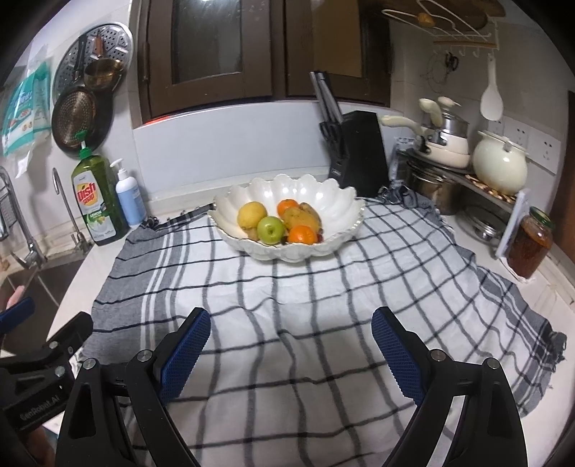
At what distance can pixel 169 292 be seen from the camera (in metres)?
0.31

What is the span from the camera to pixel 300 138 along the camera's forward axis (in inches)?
21.15

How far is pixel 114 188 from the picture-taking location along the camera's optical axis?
15.88 inches

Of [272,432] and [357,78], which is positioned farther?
[357,78]

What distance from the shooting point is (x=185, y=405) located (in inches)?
6.84

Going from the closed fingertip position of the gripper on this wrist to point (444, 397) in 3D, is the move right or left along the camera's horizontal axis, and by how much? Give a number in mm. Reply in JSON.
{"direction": "right", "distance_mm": 46}

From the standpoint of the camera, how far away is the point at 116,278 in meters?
0.32

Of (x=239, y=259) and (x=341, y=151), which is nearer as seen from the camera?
(x=239, y=259)

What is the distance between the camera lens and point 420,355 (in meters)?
0.07

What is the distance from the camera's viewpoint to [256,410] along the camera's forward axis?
177mm

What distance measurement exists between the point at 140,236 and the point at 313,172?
480 millimetres

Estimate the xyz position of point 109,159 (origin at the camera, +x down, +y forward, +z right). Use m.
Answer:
(-0.231, 0.406, -0.479)

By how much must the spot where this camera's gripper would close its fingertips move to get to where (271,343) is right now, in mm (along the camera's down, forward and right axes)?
(77, 115, -23)

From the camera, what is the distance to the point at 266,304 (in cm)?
29.0

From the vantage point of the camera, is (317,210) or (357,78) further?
(357,78)

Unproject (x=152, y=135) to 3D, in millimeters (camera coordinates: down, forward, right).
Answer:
(-277, 423, -344)

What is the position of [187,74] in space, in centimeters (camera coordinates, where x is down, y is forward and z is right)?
(-44.7, 39.7, -26.7)

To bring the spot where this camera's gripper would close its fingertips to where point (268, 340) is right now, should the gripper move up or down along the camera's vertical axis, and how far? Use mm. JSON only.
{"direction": "down", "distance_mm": 75}

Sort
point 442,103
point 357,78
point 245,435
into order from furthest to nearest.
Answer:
point 357,78 → point 442,103 → point 245,435

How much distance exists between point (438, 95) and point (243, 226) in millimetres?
685

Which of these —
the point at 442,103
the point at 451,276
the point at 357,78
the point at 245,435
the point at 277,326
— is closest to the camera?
the point at 245,435

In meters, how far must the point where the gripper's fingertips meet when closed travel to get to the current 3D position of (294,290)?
0.19

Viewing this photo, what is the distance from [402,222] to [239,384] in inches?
17.89

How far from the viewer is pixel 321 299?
0.30 metres

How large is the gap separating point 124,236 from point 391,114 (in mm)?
843

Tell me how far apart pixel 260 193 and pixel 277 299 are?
0.931ft

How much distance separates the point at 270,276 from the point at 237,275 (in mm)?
54
